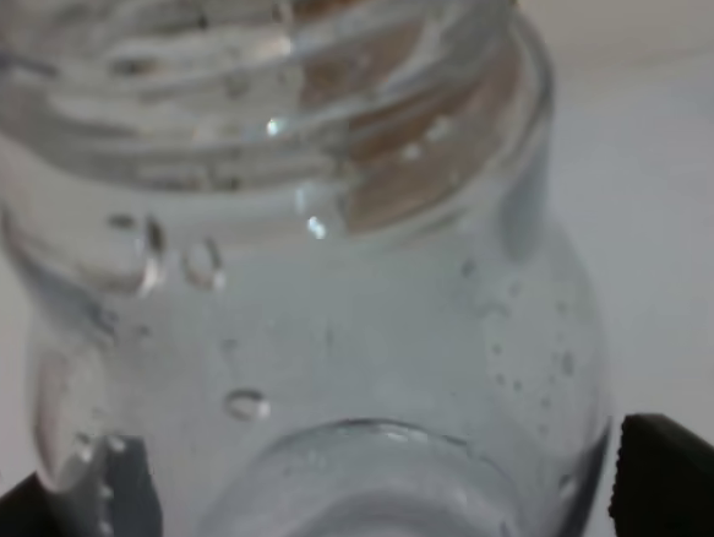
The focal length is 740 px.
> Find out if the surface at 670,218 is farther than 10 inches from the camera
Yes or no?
no
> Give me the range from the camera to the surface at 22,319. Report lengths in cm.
around 20.6 centimeters
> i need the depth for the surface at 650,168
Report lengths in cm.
around 22.5 centimeters
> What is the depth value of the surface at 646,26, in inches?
around 11.7 inches
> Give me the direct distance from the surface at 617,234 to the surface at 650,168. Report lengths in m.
around 0.034 meters
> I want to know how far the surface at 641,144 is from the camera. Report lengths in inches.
around 9.3 inches
